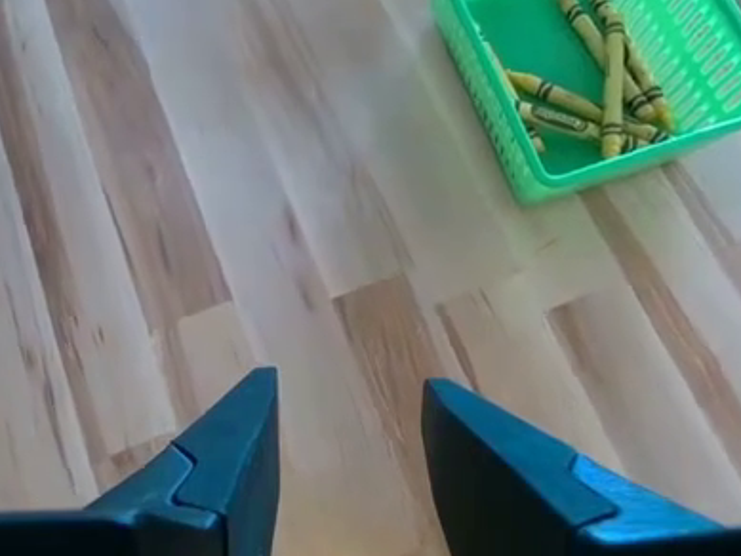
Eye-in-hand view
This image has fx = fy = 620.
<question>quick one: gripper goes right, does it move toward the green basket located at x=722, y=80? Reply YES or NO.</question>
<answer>YES</answer>
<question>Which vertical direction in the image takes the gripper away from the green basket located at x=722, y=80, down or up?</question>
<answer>down</answer>
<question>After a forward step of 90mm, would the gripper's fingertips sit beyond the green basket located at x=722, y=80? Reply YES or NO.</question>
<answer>NO</answer>
